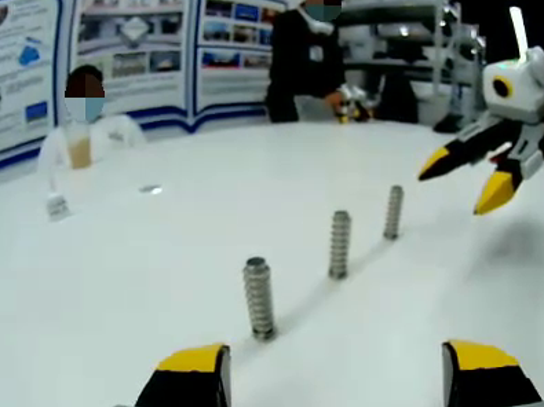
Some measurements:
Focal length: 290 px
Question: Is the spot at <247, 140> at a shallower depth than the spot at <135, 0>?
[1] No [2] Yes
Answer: 2

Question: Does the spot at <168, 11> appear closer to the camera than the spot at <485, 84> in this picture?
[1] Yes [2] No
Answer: 2

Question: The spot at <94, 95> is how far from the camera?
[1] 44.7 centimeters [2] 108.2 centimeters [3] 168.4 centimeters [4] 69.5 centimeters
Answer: 3

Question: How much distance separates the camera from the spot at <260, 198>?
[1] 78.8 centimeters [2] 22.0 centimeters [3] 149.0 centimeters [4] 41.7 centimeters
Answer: 4

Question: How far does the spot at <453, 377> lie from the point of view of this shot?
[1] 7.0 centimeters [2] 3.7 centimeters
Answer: 1

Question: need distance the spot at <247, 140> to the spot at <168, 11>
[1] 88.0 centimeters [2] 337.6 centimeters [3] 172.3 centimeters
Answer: 3

